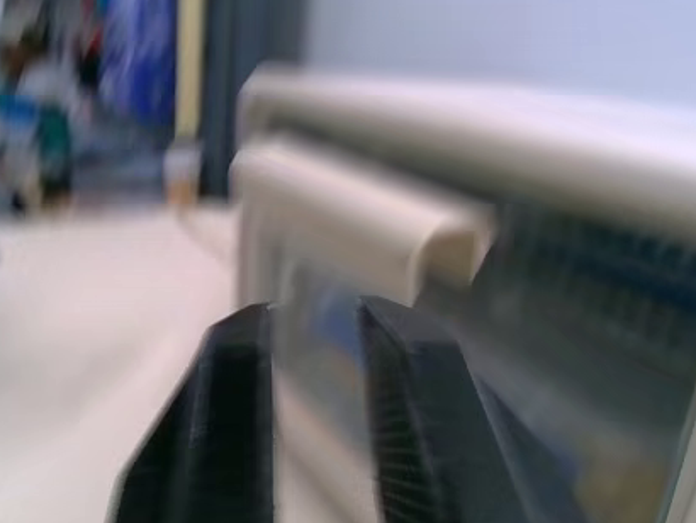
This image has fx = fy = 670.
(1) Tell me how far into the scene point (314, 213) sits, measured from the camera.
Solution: 237 mm
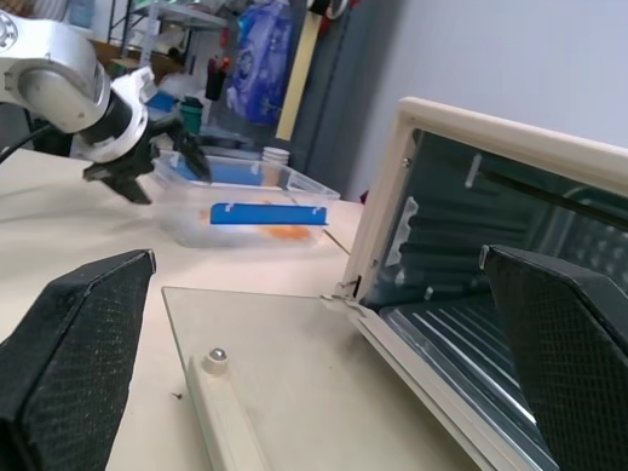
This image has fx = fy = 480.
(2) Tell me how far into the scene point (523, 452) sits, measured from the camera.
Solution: 244 mm
